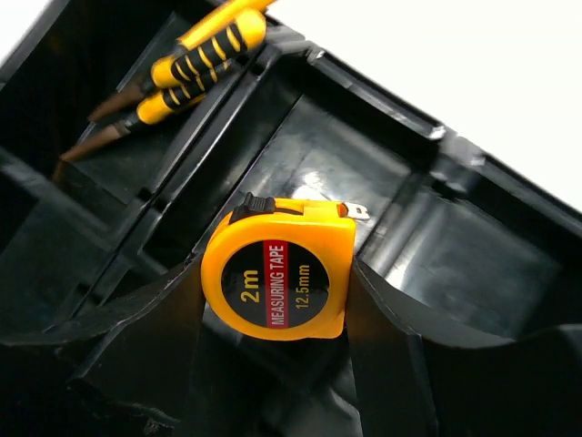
What's the actual width across the tape measure @ (277, 259)? In mm, please. A rough figure will do.
=> I'd say 52 millimetres.
Camera-to-tape measure @ (277, 259) range? In mm, please. A rough figure will do.
=> Looks like 126 millimetres.
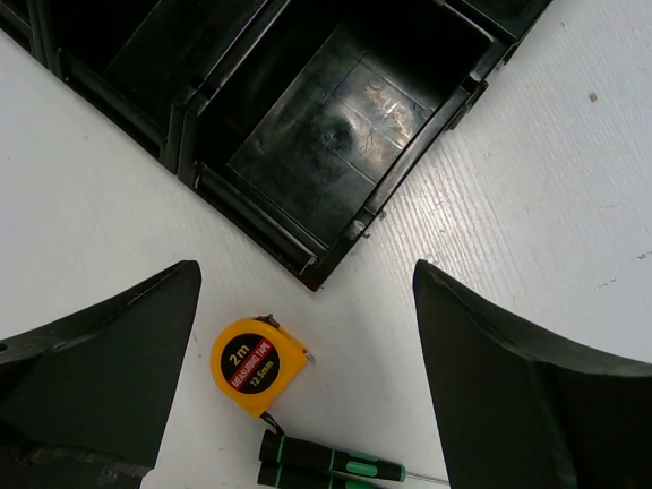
Camera-to-tape measure @ (257, 358) range? In mm, please. A rough figure will do.
=> Looks like 291 millimetres.
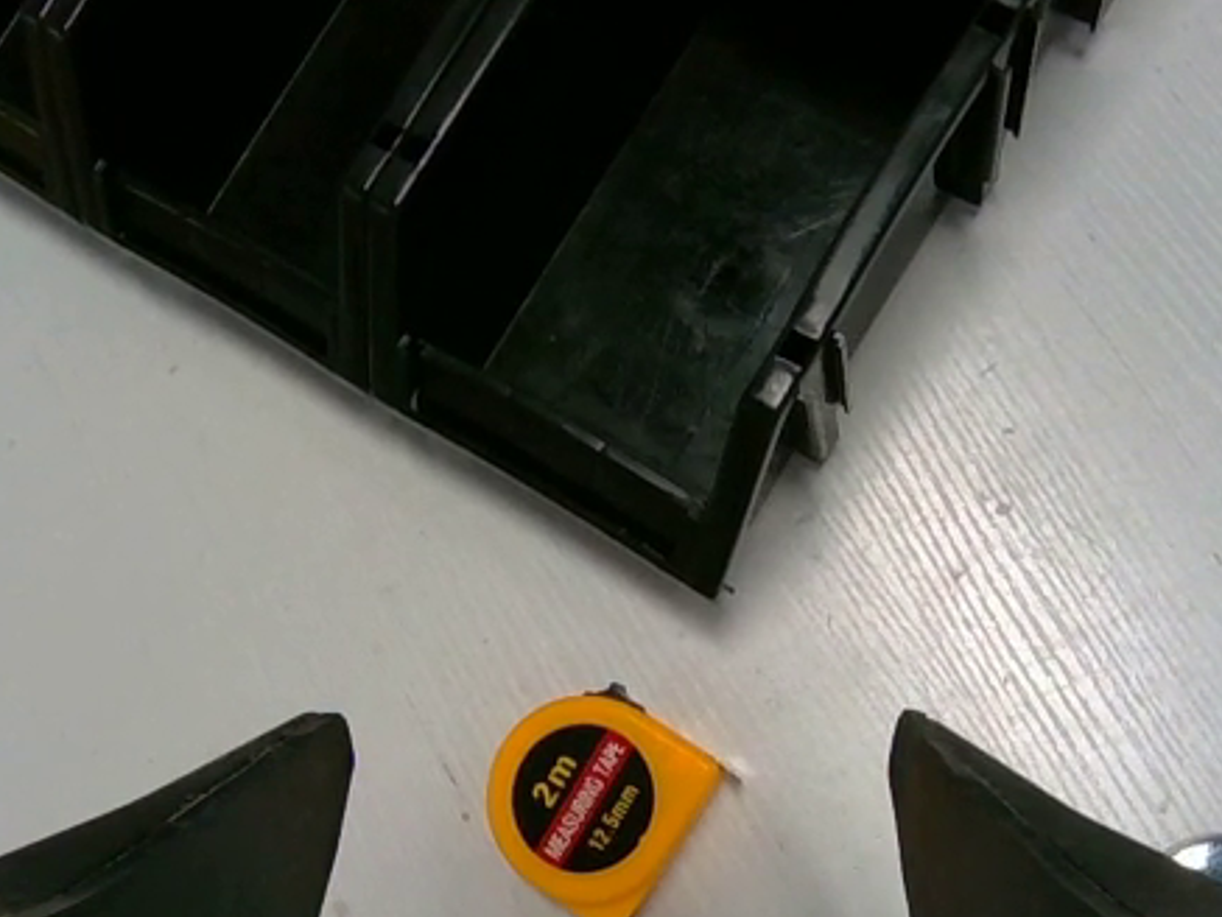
Camera-to-black tray @ (591, 194) range? In mm, please. A rough figure will do.
=> Looks like 345 millimetres.
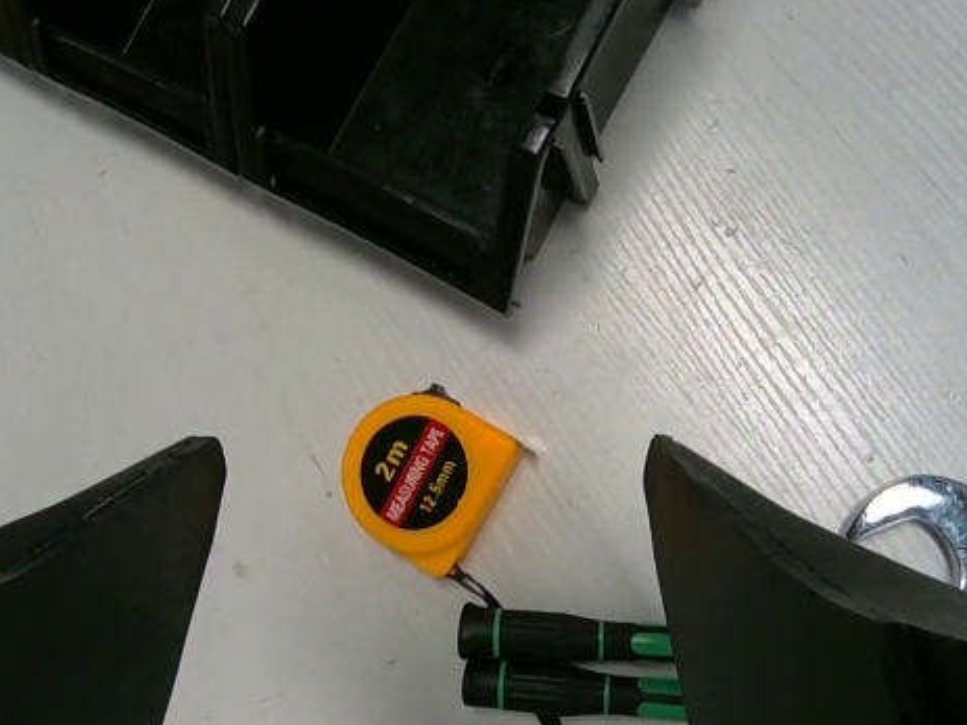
Camera-to-round yellow tape measure @ (427, 471) range? In mm, please. A rough figure will do.
=> Looks like 287 millimetres.
